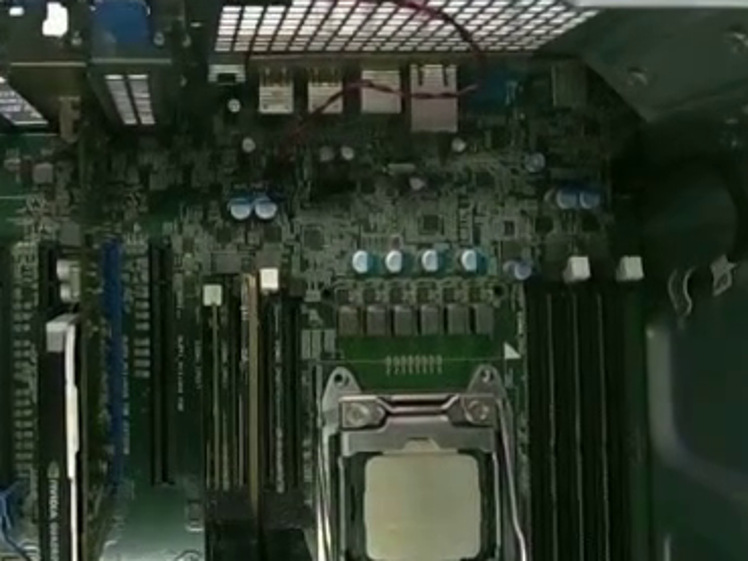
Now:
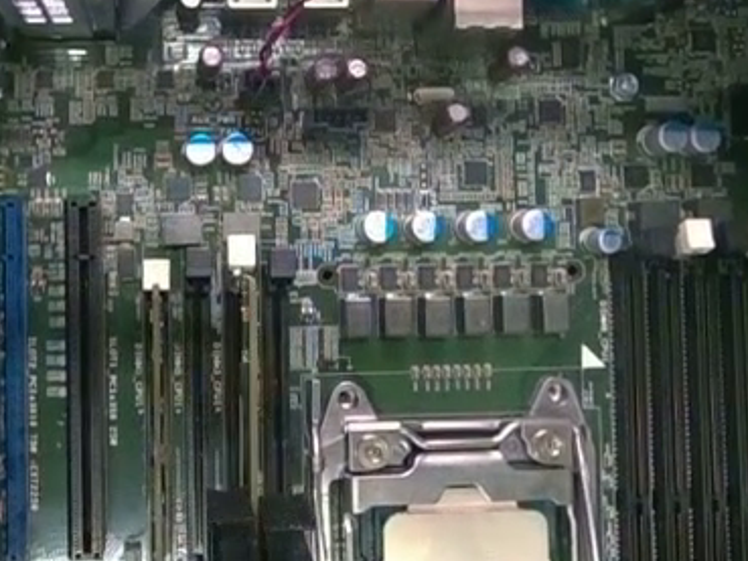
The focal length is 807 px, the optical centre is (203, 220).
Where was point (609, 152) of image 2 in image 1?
[524, 208]
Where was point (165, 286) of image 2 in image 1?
[218, 303]
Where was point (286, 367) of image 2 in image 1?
[299, 357]
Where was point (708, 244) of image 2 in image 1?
[586, 274]
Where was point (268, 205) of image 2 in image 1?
[286, 245]
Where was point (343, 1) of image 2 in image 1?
[338, 110]
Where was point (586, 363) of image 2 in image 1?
[508, 355]
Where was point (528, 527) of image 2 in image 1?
[465, 467]
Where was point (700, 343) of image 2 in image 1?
[586, 340]
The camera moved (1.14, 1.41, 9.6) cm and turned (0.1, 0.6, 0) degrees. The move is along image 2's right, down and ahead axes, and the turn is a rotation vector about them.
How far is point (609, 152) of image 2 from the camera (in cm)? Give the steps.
In image 1: (524, 208)
Lens distortion: small
Corrected for the turn = (524, 208) rotated by (-0.1, -0.6, 0) degrees = (514, 209)
Shift in x = 514 - 609 = -95 px
Pixels from centre = 514 - 203 = 311 px
Depth = (focal length × move right - pixels from centre × move ahead) / shift = (807 × 1.14 - 311 × 9.6) / (-95) = (919.98 - 2985.6) / (-95) = -2065.62 / (-95) = 21.7 cm
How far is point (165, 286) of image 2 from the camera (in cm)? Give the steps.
In image 1: (218, 303)
Lens distortion: small
Corrected for the turn = (218, 303) rotated by (-0.1, -0.6, 0) degrees = (210, 304)
Shift in x = 210 - 165 = 45 px
Pixels from centre = 210 - 203 = 7 px
Depth = (focal length × move right - pixels from centre × move ahead) / shift = (807 × 1.14 - 7 × 9.6) / 45 = (919.98 - 67.2) / 45 = 852.78 / 45 = 19.0 cm
